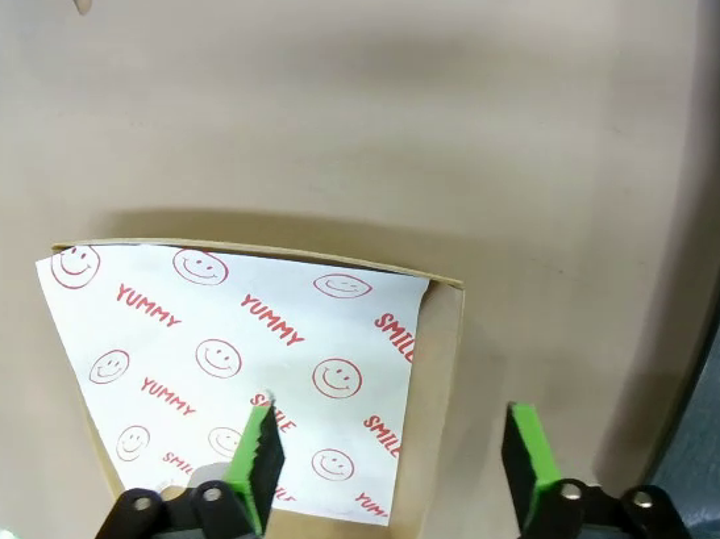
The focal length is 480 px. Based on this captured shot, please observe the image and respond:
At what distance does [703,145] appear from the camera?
12.5 cm

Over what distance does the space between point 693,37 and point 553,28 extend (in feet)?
0.163

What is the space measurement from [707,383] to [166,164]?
215 millimetres

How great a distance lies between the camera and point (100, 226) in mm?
164

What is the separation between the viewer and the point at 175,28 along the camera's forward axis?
136mm

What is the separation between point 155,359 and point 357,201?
3.61 inches

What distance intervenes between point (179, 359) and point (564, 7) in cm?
17.5

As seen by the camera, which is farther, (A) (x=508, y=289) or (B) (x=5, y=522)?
(B) (x=5, y=522)

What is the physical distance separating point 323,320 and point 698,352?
0.468 feet

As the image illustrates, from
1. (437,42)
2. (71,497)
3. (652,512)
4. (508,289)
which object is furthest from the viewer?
(71,497)

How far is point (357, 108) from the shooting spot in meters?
0.139

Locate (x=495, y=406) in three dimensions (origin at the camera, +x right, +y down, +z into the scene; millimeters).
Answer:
(50, 51, 167)

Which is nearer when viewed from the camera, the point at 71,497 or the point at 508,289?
the point at 508,289

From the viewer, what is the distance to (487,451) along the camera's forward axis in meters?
0.174

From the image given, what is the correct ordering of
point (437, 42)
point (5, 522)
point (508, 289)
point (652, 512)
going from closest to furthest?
1. point (652, 512)
2. point (437, 42)
3. point (508, 289)
4. point (5, 522)

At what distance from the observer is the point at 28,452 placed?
0.220 m

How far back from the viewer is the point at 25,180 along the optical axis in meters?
0.162

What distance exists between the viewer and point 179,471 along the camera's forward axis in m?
0.195

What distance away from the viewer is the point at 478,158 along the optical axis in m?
0.139

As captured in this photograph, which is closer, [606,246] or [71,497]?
[606,246]

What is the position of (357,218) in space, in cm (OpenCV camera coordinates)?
(-0.1, -1.6, 15.1)

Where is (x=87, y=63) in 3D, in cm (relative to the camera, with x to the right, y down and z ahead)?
(-10.0, -7.6, 14.4)

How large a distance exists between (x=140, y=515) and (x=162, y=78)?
13.2cm
